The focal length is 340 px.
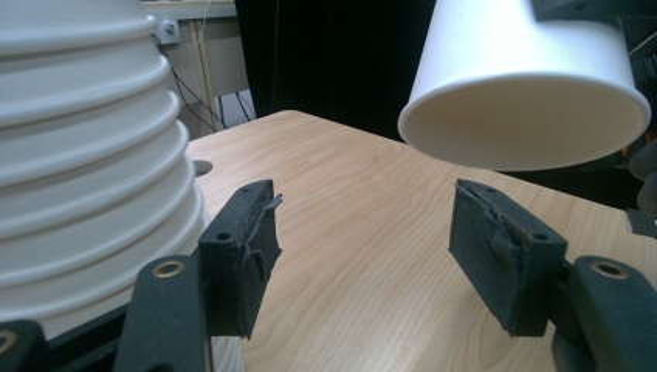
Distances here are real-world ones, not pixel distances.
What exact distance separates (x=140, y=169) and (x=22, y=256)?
37 millimetres

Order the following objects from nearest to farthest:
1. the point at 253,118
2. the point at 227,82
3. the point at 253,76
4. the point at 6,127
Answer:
the point at 6,127, the point at 253,76, the point at 227,82, the point at 253,118

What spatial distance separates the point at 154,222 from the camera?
11.0 centimetres

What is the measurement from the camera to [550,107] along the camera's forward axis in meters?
0.125

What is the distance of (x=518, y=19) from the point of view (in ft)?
0.363

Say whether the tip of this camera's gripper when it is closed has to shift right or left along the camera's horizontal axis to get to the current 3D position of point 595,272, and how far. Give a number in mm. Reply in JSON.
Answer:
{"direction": "right", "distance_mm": 40}

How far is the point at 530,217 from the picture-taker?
0.256 ft

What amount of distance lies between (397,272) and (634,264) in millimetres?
212

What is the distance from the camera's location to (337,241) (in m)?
0.314

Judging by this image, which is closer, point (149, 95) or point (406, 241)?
point (149, 95)

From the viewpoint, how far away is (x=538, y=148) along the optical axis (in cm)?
14.4

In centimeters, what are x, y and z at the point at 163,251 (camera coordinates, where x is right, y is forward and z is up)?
(-5.7, 11.6, -2.3)

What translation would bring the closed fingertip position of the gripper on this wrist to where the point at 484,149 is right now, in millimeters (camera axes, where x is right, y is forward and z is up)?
(61, 39, 24)

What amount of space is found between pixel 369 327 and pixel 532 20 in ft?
0.665

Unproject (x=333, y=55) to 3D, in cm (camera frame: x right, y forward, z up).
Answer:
(1.9, 125.8, 49.2)

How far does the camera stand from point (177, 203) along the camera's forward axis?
0.119 metres

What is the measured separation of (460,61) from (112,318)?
0.402 feet

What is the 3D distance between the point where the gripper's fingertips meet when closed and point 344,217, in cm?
23.3

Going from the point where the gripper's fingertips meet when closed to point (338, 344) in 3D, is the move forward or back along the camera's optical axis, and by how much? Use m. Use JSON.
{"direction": "forward", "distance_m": 0.111}

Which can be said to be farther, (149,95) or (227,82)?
(227,82)

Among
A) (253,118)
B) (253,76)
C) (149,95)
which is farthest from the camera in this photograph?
(253,118)

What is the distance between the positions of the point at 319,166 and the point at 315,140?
8.3 centimetres

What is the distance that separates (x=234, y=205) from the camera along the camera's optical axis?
0.283 feet

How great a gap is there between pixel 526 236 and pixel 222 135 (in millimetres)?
511

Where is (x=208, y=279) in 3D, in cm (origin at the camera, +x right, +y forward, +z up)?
(-2.6, 7.2, -2.0)

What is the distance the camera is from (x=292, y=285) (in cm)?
26.8

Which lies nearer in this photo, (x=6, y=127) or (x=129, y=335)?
(x=129, y=335)
